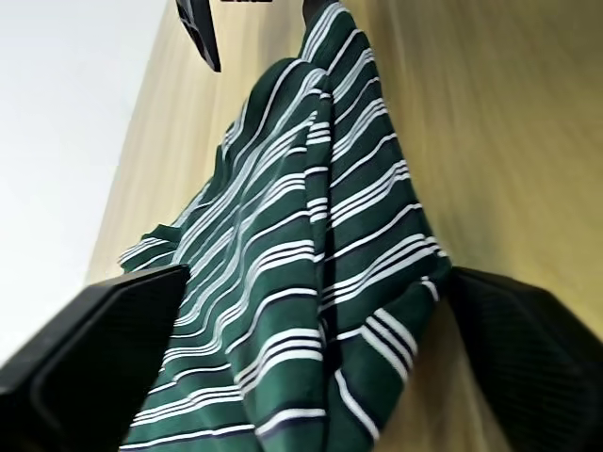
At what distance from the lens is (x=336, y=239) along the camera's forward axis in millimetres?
102

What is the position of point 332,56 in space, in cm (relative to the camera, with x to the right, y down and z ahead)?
(1.4, -9.9, 15.0)

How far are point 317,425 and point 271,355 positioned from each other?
21 mm

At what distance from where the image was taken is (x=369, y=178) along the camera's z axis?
10.8cm

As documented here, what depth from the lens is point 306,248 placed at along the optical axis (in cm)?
10.0

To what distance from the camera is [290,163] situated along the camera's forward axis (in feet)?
0.401

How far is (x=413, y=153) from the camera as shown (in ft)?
0.376

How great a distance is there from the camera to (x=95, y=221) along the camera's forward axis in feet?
2.006

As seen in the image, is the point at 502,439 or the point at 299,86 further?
the point at 299,86

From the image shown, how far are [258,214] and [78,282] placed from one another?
68.0 centimetres

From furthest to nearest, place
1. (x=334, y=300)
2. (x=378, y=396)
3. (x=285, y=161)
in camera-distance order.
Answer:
(x=285, y=161)
(x=334, y=300)
(x=378, y=396)

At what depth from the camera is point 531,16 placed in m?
0.099

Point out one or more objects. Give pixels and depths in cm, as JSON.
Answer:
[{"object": "cloth", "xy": [312, 236], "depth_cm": 10.3}]

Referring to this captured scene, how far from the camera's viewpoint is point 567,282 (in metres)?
0.074

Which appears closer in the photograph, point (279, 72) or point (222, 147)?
point (279, 72)

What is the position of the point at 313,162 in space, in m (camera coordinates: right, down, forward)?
(0.003, -0.035, 0.120)

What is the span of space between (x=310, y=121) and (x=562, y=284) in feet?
0.360
